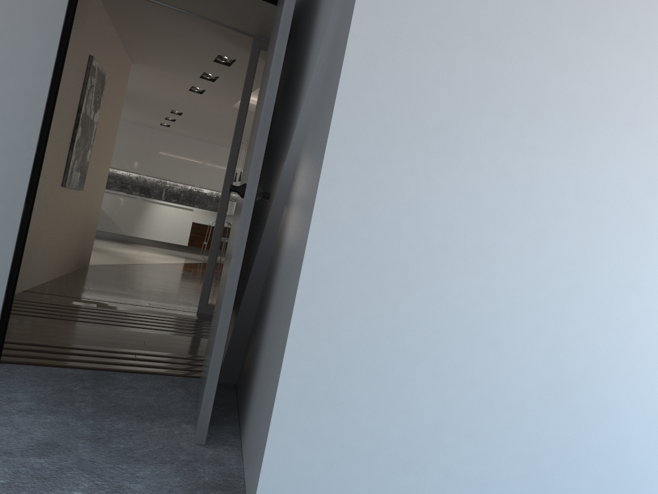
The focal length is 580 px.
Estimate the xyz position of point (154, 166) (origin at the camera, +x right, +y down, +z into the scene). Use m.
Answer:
(-3.77, -1.76, 13.15)

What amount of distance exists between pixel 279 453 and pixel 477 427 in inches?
24.5

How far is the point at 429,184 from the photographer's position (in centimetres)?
175

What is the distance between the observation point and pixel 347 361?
5.67ft

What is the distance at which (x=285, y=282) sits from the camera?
1991 millimetres

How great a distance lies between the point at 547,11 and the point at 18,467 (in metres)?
2.15

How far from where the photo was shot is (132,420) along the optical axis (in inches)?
94.0

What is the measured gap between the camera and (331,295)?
67.3 inches

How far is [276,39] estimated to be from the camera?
2.24 metres

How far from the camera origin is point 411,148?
1736 millimetres

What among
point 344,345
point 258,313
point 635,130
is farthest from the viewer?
point 258,313

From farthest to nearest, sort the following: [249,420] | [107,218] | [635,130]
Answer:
[107,218] → [249,420] → [635,130]

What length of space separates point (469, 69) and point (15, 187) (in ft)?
6.88

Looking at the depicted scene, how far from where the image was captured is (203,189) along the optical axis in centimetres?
1385

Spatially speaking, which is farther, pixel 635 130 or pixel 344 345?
pixel 635 130

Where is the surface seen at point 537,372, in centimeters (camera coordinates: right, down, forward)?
(68, 41, 186)

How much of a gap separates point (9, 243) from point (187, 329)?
1816mm

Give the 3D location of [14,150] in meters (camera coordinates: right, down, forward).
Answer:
(-1.38, -0.43, 2.75)

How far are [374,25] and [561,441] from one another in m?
1.47

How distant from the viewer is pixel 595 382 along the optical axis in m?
1.91

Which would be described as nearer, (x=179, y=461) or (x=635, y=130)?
(x=635, y=130)

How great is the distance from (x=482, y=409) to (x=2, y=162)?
2.30 metres
